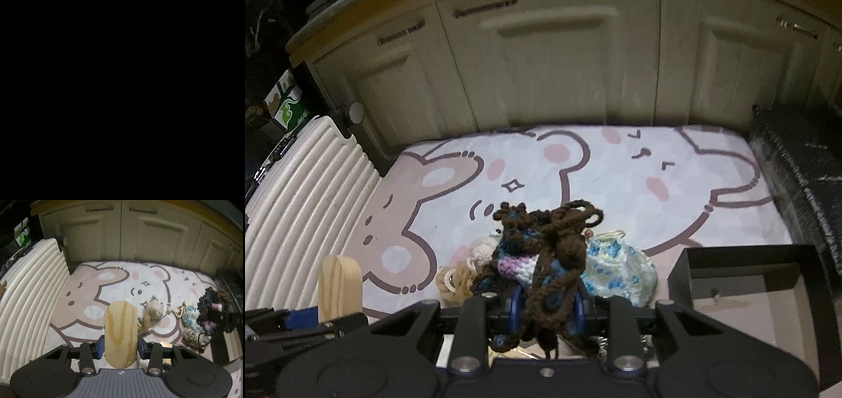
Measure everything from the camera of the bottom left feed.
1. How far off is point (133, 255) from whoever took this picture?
45.9 cm
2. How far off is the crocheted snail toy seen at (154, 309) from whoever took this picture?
27.5 cm
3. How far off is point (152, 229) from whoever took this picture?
34.7 cm
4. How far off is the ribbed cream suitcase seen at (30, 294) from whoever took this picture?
22.6 cm
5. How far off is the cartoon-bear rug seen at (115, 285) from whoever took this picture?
39.0 cm
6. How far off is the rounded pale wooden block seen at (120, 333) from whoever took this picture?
12.5 cm
